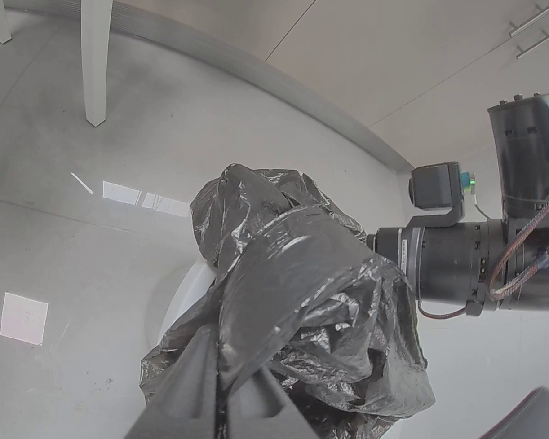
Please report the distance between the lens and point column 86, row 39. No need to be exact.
0.16 meters.
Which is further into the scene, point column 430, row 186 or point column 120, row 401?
Point column 120, row 401.
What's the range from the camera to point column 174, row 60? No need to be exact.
0.44 meters.
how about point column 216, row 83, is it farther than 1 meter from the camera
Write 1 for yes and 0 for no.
0
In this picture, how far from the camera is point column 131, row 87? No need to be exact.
0.36 meters.
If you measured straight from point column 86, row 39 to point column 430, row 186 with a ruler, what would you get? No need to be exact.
0.37 meters.
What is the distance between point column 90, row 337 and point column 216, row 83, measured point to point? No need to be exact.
0.58 meters.
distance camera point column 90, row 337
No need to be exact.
0.24 meters.
